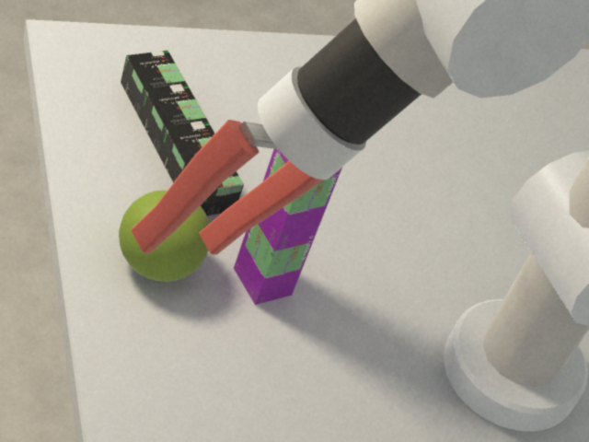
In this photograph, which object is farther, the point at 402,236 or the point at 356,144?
the point at 402,236

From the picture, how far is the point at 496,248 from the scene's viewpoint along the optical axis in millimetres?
1411

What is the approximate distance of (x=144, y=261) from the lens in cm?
122.5

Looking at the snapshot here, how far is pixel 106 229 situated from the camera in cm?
129.5

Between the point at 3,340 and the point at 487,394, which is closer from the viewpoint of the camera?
the point at 487,394

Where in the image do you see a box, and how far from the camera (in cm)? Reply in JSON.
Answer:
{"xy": [173, 120], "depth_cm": 136.0}

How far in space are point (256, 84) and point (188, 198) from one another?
2.092ft

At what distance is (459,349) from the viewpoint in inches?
49.58

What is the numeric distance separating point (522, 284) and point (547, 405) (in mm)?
121

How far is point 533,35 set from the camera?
793 millimetres

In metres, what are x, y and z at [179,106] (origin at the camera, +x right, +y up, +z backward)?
(-0.115, 0.114, -1.376)

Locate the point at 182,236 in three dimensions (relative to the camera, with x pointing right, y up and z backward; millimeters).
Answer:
(-99, -13, -1220)

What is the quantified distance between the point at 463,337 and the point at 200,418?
0.260 meters

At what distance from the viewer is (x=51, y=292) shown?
2064 mm

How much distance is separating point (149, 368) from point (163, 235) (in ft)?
1.110

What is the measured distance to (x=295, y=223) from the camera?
1206 millimetres

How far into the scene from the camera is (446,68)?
79.2 centimetres

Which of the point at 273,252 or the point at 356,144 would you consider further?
the point at 273,252
